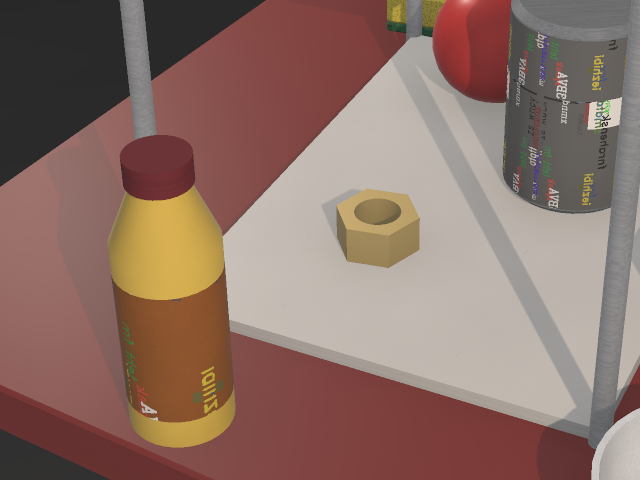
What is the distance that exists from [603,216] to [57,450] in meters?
0.310

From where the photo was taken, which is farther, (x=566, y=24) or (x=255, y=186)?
(x=255, y=186)

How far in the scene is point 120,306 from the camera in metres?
0.663

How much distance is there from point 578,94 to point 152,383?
26.5 cm

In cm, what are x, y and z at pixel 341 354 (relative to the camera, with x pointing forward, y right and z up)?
(73.6, 1.0, -5.4)

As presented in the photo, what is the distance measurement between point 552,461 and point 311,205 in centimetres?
22.2

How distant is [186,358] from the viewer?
0.667 meters

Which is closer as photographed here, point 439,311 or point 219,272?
point 219,272

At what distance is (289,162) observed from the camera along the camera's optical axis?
88.8 centimetres

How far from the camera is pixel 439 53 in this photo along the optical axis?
35.50 inches

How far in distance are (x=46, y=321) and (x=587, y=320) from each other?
26.7cm

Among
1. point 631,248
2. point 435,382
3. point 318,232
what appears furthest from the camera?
point 318,232

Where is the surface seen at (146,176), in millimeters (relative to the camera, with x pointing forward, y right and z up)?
(624, -70, 26)

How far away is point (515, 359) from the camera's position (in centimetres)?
72.9

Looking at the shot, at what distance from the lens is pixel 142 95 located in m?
0.700

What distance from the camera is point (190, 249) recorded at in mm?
641

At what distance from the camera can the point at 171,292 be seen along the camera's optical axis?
25.43 inches
